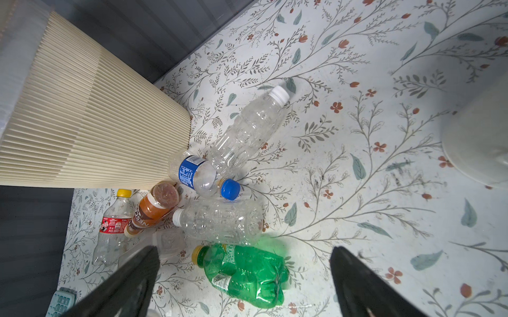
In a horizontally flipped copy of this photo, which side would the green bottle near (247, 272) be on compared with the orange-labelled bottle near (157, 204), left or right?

left

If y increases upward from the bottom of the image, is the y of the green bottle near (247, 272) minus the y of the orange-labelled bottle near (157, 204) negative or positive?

negative

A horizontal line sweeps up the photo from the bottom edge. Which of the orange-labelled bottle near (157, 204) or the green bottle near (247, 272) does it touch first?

the green bottle

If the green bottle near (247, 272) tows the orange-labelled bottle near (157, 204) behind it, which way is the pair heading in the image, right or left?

right

